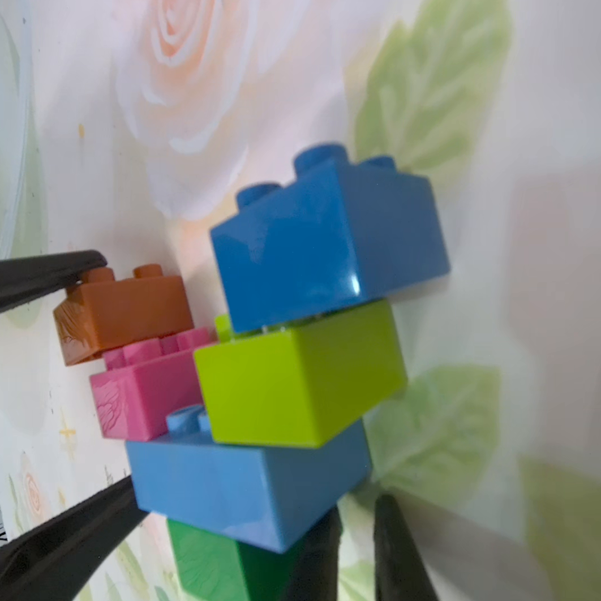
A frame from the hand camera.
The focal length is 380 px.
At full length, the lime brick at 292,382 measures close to 48 millimeters.
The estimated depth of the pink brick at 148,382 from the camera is 112 millimeters.
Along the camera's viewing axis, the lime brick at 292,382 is 75 millimeters out.
